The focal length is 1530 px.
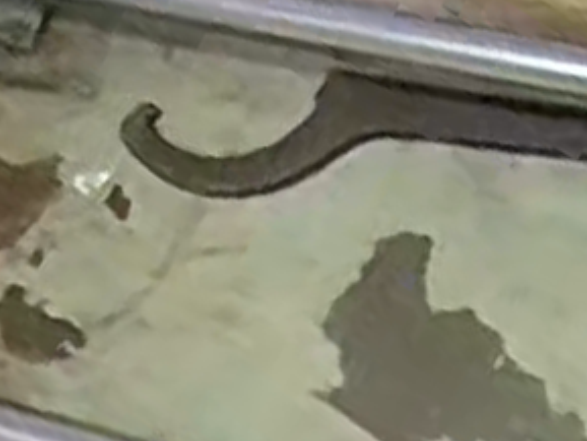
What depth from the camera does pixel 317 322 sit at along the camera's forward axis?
29.41 inches

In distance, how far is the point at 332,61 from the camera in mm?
771

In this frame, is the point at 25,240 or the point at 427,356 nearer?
the point at 427,356

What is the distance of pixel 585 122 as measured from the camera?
0.729 meters

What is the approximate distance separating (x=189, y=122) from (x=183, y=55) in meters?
0.037

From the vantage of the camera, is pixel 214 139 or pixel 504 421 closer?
pixel 504 421

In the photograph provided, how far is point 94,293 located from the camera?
2.553 ft

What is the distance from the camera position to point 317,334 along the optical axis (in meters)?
0.745

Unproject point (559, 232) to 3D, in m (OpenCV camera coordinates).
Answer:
(0.125, 0.006, 0.713)

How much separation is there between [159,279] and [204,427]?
8.1 centimetres

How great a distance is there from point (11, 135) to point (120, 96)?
6.1 cm

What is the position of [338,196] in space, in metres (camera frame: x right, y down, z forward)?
(0.022, -0.012, 0.760)

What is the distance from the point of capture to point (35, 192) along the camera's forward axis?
80.3 centimetres

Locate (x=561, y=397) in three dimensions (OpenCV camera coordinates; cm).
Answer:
(12.2, 8.1, 69.3)

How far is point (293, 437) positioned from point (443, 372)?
0.256ft

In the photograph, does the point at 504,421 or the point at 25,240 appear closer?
the point at 504,421

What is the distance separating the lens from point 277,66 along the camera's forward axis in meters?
0.782

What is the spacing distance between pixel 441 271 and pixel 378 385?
0.062 metres

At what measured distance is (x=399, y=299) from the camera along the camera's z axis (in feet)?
2.415

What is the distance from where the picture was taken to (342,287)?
749 mm

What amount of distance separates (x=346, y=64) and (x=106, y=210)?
0.473ft
